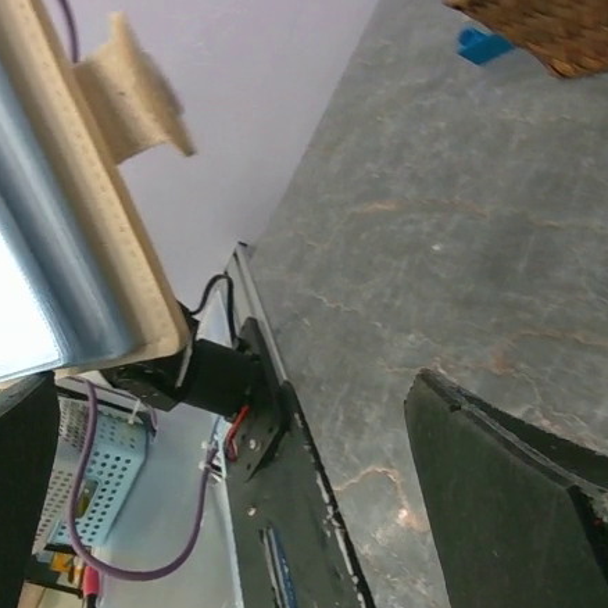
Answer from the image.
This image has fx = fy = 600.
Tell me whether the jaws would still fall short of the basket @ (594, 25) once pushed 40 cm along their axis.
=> No
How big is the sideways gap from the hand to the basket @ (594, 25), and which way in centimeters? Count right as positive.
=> 15.4
